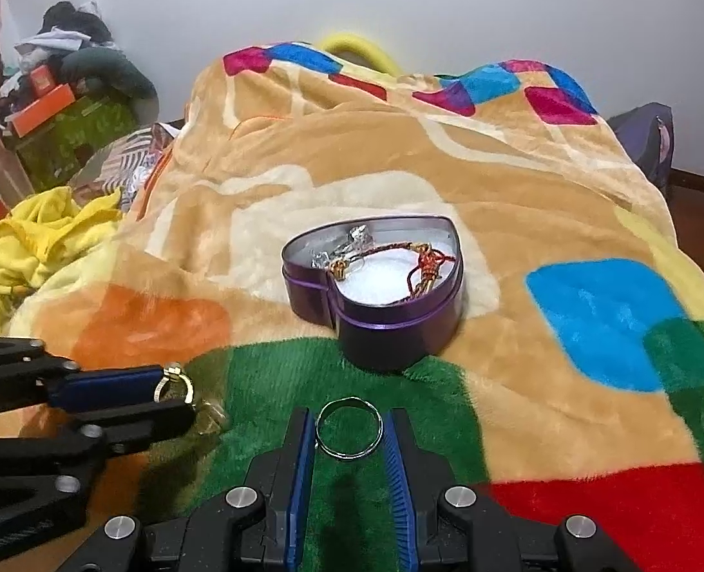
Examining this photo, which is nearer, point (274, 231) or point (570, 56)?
point (274, 231)

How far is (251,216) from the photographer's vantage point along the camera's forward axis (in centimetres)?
31.1

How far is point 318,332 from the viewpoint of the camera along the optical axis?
21.4 cm

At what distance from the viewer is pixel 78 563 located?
45 mm

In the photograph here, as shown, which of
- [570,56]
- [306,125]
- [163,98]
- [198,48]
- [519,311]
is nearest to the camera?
[519,311]

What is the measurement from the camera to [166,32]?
1328mm

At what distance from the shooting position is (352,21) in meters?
1.239

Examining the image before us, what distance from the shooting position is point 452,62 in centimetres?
128.2

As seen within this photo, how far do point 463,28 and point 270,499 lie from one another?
1.531 meters

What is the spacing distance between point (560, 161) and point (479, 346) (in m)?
0.434

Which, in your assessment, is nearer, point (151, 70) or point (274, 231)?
point (274, 231)

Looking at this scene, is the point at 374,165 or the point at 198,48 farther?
the point at 198,48

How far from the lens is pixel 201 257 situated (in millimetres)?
287

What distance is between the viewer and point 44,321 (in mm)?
196

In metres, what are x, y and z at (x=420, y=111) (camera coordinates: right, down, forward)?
(0.117, -0.301, 0.631)

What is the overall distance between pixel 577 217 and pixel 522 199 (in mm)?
46

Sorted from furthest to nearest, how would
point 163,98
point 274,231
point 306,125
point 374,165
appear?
point 163,98 > point 306,125 > point 374,165 > point 274,231

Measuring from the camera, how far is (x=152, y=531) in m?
0.062

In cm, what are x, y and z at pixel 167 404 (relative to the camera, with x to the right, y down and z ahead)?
(-7.5, 4.7, 14.5)

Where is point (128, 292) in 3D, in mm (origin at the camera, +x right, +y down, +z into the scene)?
(-148, 2, 235)

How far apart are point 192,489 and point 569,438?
0.528 ft

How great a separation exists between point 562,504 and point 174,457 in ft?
0.548

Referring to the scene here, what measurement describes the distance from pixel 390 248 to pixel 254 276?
95 millimetres
